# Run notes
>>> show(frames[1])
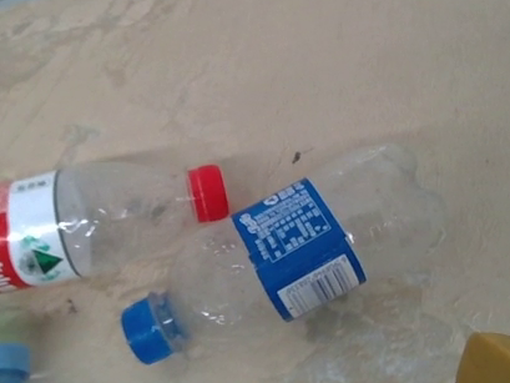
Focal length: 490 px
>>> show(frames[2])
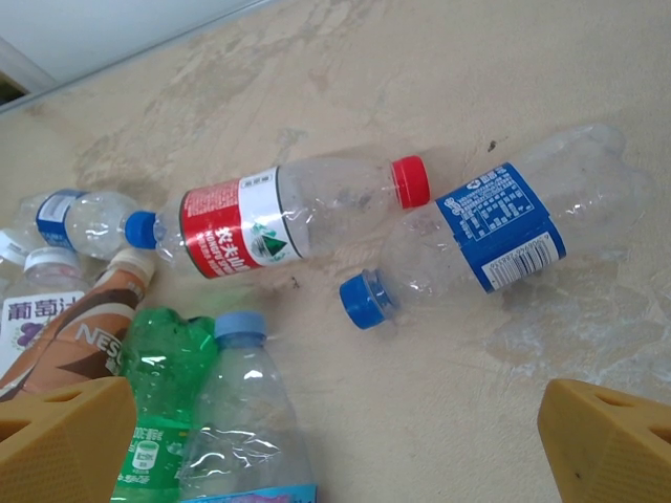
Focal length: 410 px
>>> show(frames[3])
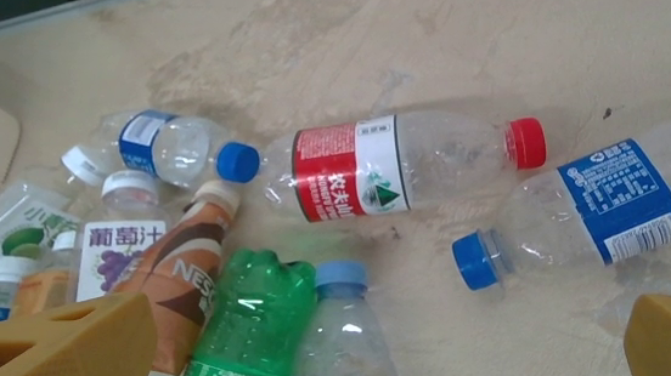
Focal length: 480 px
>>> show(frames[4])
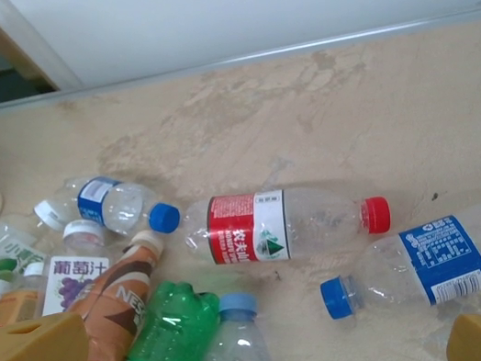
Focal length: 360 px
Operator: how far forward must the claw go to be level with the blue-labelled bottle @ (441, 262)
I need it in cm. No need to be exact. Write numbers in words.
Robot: thirteen centimetres
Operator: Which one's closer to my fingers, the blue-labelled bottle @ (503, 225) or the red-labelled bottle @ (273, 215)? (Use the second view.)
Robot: the blue-labelled bottle
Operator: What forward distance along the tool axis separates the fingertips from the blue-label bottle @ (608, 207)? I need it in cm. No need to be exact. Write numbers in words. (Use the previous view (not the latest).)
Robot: thirteen centimetres
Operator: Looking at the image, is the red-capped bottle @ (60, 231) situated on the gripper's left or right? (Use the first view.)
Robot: left
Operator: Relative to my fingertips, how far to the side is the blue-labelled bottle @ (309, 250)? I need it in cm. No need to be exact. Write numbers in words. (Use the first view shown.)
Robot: four centimetres to the right
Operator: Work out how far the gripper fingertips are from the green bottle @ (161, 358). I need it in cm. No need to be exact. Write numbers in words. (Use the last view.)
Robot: twenty-one centimetres
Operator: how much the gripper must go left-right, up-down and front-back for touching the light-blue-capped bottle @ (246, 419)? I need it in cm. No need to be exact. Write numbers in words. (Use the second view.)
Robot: five centimetres to the left, then eleven centimetres down, then nine centimetres forward
